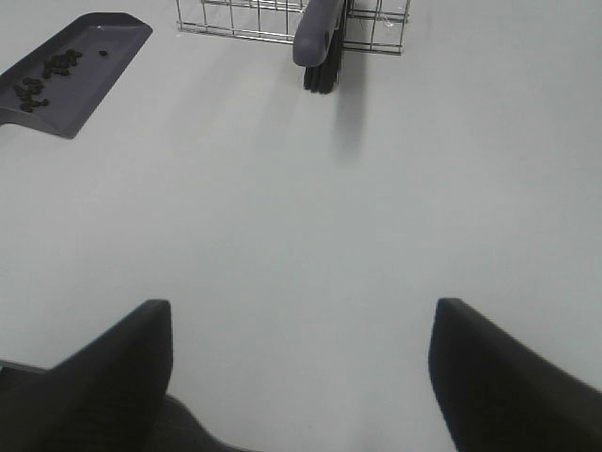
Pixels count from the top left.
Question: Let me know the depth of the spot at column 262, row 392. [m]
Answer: 0.336 meters

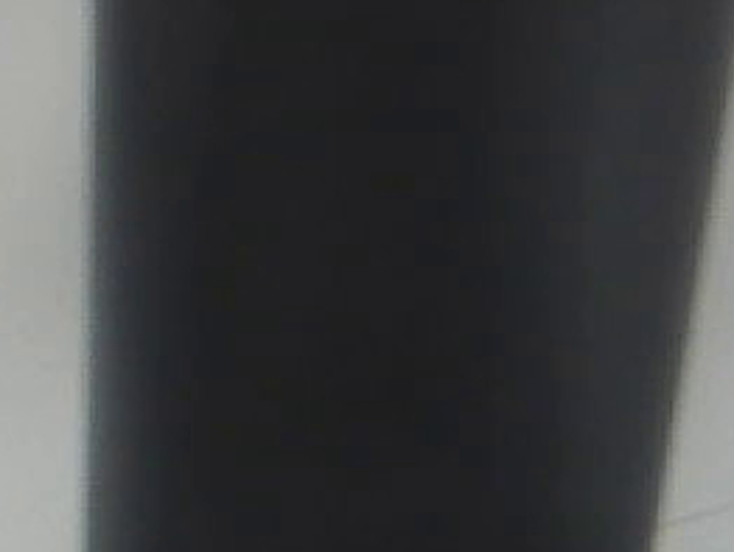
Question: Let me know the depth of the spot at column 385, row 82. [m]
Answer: 0.070 meters

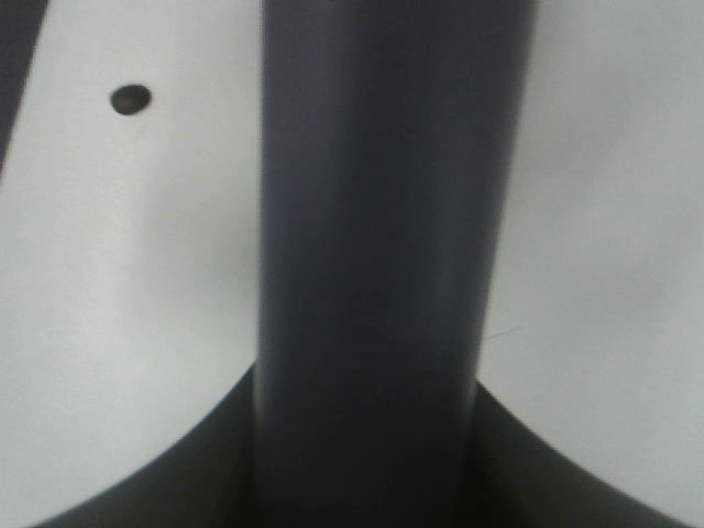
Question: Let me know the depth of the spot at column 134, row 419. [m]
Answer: 0.170 meters

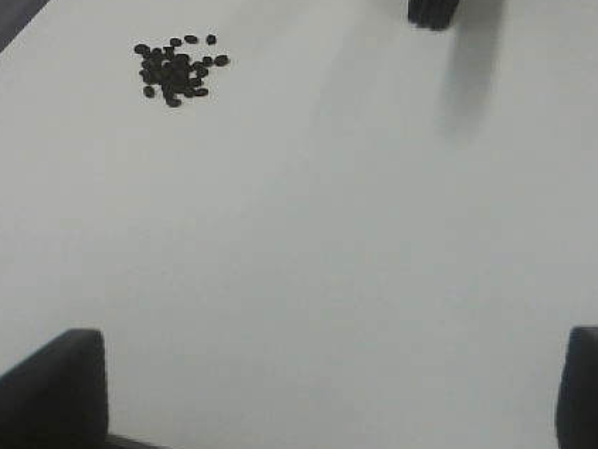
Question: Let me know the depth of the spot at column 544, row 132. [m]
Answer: 0.457 meters

